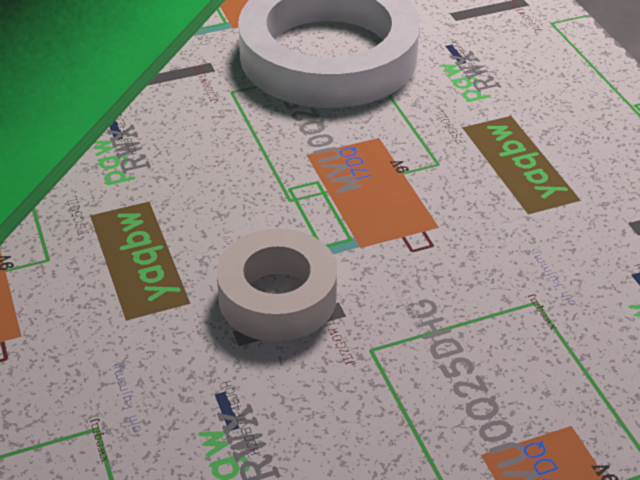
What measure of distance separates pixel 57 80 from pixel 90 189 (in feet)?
0.29

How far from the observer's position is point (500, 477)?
0.47 meters

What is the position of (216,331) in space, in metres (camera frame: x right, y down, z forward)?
(-0.049, 0.043, 0.528)

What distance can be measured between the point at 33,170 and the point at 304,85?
0.16m

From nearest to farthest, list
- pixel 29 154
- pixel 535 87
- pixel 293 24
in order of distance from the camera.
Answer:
pixel 29 154
pixel 535 87
pixel 293 24

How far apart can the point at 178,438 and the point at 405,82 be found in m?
0.28

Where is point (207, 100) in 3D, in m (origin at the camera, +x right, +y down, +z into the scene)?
(-0.066, -0.082, 0.660)

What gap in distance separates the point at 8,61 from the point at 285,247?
0.778ft

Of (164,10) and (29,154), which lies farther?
(164,10)

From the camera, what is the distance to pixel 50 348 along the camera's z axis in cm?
52.0

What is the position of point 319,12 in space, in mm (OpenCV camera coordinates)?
(0, -145, 717)

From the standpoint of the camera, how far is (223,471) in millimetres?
471

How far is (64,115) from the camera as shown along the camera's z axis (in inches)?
24.80

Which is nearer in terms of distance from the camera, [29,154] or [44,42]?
[29,154]

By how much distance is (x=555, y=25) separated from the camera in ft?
2.36

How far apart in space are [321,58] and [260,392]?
0.753 feet

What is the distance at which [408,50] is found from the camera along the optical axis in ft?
2.16

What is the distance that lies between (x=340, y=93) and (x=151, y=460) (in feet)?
0.86

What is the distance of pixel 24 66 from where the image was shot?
664 mm

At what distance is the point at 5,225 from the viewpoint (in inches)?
22.40

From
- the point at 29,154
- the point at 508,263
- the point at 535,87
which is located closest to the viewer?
the point at 508,263

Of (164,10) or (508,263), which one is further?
(164,10)

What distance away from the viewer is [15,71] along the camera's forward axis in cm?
66.1
